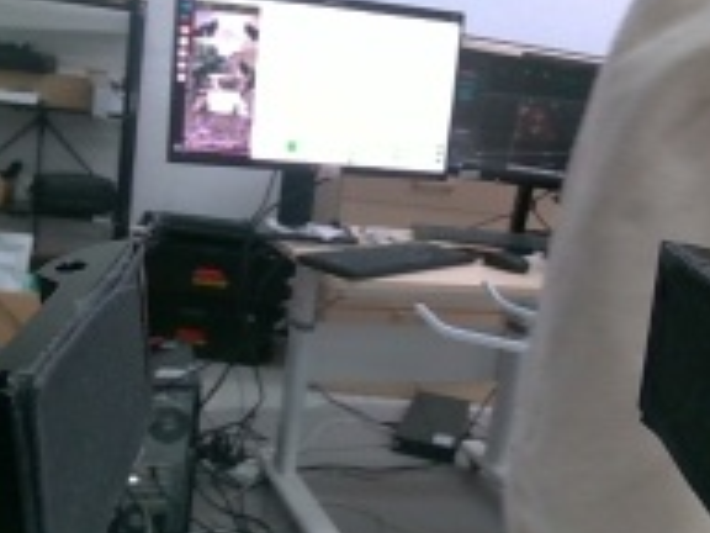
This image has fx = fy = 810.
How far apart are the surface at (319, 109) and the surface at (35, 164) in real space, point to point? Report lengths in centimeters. Approximately 168.4 cm
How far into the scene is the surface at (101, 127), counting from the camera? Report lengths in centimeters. Approximately 294.6 cm
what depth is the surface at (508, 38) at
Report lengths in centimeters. Approximately 299.4 cm
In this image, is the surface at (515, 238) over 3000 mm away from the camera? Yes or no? No
